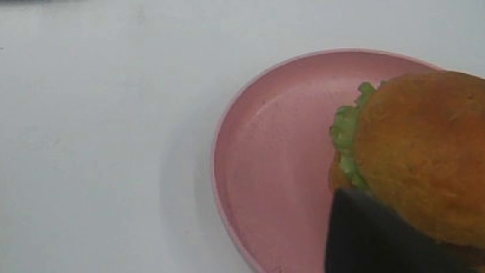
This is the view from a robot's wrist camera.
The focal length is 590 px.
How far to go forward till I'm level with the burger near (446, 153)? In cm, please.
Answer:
15.7
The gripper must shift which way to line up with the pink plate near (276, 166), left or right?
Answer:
right
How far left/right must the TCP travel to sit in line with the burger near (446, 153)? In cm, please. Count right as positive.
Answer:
14.4
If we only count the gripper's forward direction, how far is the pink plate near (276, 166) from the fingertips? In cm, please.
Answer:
24.8
